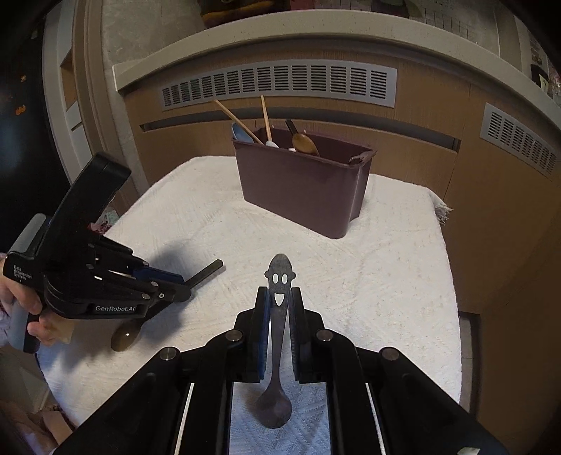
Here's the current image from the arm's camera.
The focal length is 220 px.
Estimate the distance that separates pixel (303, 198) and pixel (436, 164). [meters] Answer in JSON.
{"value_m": 0.311}
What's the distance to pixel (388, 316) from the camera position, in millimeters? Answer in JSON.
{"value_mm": 184}
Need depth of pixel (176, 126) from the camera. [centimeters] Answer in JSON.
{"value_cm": 50.2}
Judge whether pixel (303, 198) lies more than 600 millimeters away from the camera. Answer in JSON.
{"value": false}
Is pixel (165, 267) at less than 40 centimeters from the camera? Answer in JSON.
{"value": true}
